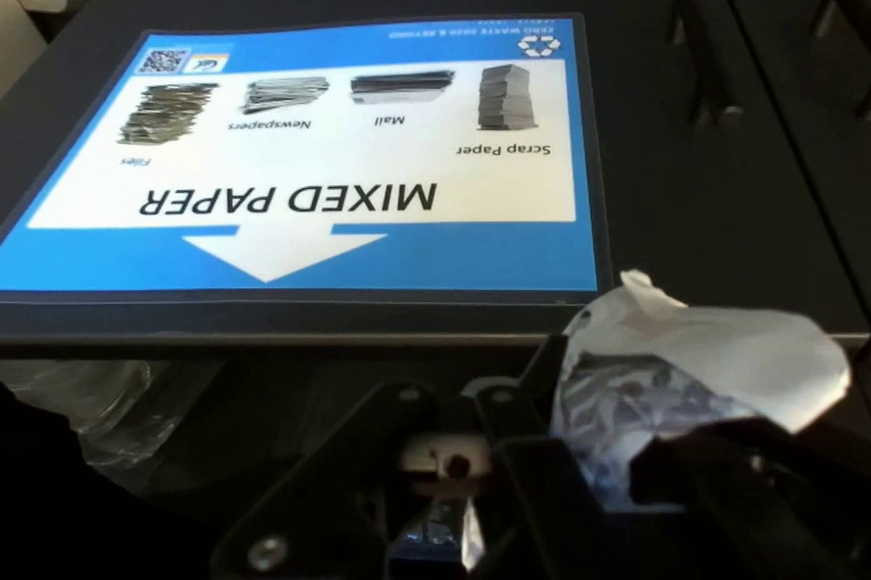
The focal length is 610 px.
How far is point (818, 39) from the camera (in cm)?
33.7
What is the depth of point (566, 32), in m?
0.365
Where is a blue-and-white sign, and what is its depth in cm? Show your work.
Pixel: (344, 156)
Opposite edges: (60, 162), (584, 155)
Size in pixels = √((584 - 60)² + (162 - 155)²) = 524 px
Actual size ≈ 27.2 cm
Depth = focal length × actual size / size in pixels = 610 × 27.2 / 524 = 31.7 cm
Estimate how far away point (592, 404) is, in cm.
12.4
